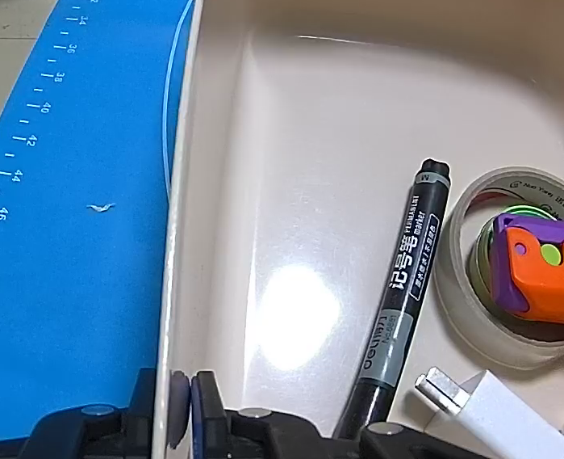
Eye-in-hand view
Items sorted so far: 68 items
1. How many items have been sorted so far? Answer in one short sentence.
So far, 68 items have been sorted.
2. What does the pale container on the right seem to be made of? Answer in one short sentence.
It seems to be made of smooth, glossy plastic.
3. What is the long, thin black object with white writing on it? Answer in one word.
Marker
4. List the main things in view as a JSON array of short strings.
["blue mat", "off-white bin", "black marker", "roll of clear tape", "orange and purple object", "white plug", "black gripper"]
5. The blue mat located at column 48, row 164 vs the white charger plug located at column 500, row 423, which is nearer the lens? Tell me briefly.
The white charger plug is nearer the lens.
6. Please verify whether the lens is less than 20 in from the spot at pixel column 306, row 203. Answer yes or no.
yes
7. Depth of the black marker located at column 401, row 293 from the viewer (inches)? Tell me briefly.
9.1 in or so.
